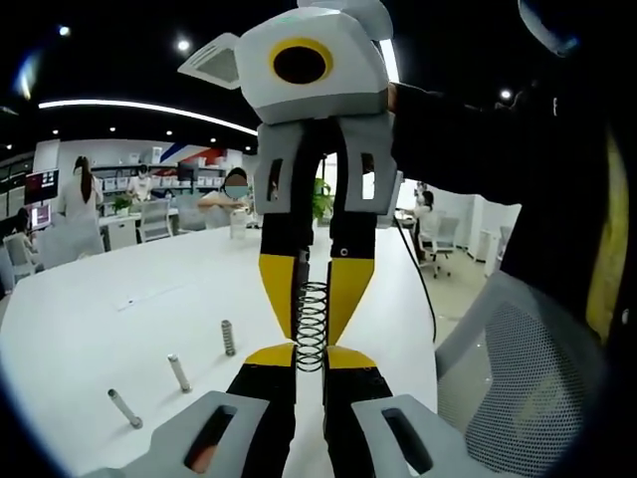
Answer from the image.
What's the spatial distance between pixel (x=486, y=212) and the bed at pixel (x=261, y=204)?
This image doesn't seem to have a bed in it.
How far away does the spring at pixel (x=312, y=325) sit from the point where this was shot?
about 0.11 meters
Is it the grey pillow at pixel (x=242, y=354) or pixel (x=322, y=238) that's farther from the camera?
I don't see the grey pillow anywhere in the frame.
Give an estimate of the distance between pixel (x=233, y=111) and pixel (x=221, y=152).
about 2.17 meters
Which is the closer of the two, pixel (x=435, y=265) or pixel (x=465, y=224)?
pixel (x=435, y=265)
